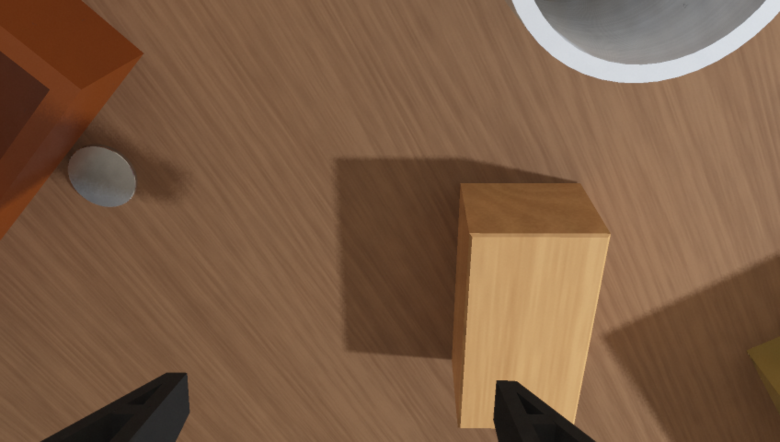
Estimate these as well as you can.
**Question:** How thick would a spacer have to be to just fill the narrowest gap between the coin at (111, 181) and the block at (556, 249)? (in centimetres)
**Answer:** 11.1 cm

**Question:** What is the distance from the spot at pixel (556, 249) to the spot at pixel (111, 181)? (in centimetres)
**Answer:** 14.9 cm

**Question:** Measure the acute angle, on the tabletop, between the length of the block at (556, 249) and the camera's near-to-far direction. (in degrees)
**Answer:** 4 deg

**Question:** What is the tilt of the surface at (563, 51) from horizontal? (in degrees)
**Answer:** 0 deg

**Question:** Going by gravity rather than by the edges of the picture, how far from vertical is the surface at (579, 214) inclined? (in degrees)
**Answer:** 0 deg

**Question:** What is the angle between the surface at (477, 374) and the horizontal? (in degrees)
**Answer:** 0 deg

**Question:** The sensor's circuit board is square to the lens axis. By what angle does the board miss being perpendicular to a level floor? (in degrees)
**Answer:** 61 deg

